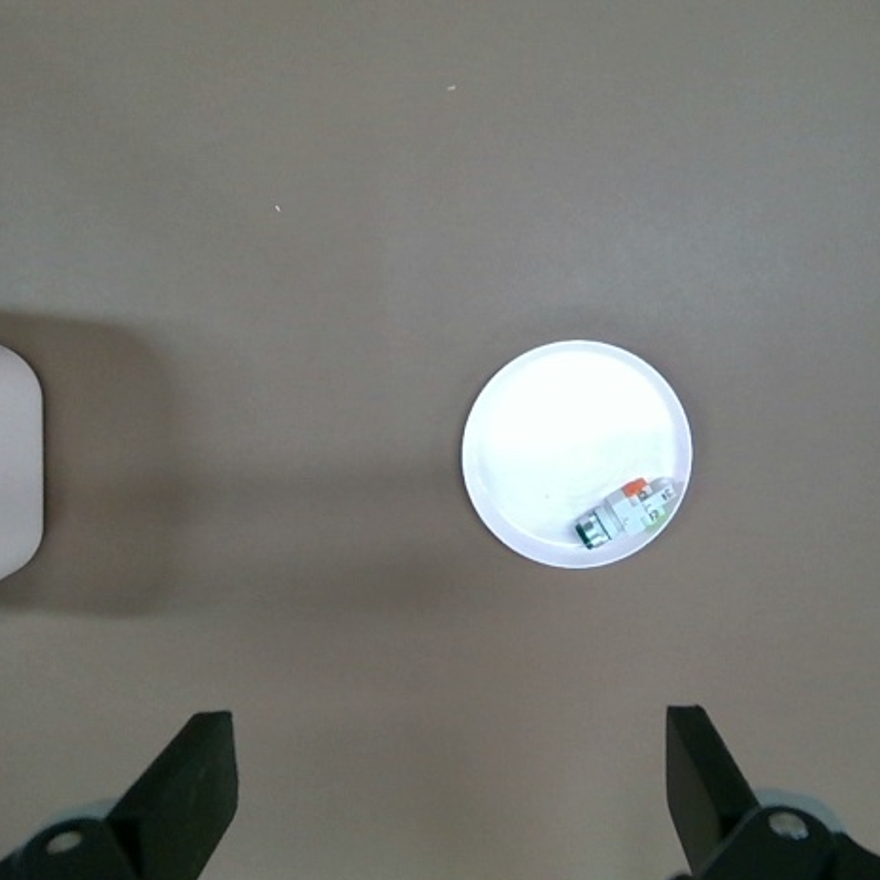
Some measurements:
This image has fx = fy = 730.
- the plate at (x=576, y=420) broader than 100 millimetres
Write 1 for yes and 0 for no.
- 1
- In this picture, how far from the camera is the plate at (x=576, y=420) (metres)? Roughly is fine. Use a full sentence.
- The depth of the plate at (x=576, y=420) is 0.60 metres.
